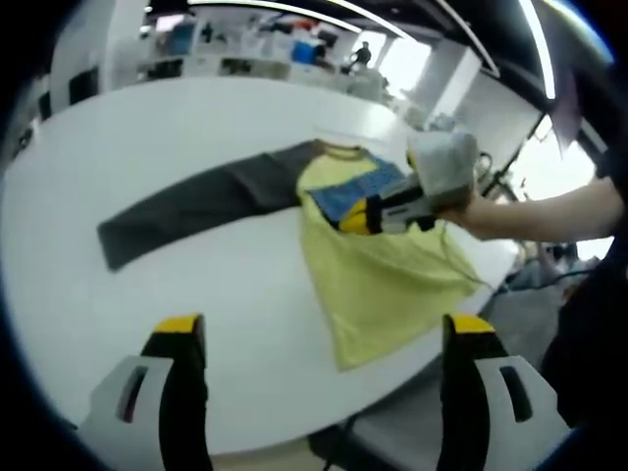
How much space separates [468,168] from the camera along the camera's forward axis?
0.163 metres

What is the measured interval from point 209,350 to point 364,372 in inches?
6.47

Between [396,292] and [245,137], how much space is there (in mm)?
411

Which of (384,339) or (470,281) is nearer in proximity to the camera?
(384,339)

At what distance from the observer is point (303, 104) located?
2.159 feet

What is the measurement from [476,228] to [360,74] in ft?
8.807

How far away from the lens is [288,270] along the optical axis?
0.244m

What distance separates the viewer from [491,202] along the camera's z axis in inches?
7.65

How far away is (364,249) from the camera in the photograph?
0.292m

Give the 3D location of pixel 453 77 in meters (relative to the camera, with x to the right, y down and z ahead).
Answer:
(2.621, -3.031, 2.657)

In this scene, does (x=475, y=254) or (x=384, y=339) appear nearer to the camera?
(x=384, y=339)

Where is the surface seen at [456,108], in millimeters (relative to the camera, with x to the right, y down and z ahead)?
(3001, -2697, 3326)

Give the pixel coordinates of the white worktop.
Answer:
[146, 137]

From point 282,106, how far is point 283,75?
206.0 cm

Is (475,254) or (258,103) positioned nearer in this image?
(475,254)

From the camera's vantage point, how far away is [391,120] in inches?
37.31

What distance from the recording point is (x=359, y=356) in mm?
198

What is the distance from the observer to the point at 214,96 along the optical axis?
51.4 centimetres
